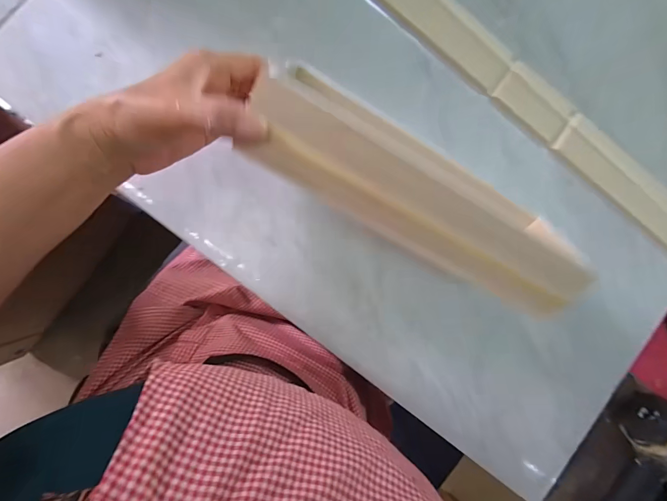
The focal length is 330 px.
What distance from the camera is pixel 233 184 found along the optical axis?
0.360 metres

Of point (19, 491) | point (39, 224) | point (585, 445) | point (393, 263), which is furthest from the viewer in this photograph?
point (585, 445)

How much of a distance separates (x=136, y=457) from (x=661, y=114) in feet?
2.236

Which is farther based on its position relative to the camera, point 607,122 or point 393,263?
point 607,122

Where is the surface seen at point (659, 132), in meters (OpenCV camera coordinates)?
(0.457, -0.166, 0.462)

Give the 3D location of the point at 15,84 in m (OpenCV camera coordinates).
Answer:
(-0.323, -0.168, 0.335)

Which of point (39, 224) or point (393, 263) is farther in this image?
point (393, 263)

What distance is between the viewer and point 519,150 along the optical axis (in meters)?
0.398

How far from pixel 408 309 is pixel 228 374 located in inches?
9.22

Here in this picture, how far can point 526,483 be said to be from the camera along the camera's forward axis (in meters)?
0.397

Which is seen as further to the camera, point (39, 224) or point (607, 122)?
point (607, 122)

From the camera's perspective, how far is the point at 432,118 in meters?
0.393

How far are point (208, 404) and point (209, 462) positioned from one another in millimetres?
31

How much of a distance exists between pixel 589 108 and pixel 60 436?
2.403 feet

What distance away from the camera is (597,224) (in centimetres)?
42.6

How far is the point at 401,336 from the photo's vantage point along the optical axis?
15.10 inches

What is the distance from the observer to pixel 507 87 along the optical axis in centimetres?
39.4

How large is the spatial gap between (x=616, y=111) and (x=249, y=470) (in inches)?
25.87

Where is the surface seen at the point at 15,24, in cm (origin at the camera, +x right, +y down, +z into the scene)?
(-32.3, -22.9, 33.5)

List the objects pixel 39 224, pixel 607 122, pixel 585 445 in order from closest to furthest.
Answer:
1. pixel 39 224
2. pixel 585 445
3. pixel 607 122

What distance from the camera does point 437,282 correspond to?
1.259 ft

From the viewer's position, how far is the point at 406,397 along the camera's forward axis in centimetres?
38.2

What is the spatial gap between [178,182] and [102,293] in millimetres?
770
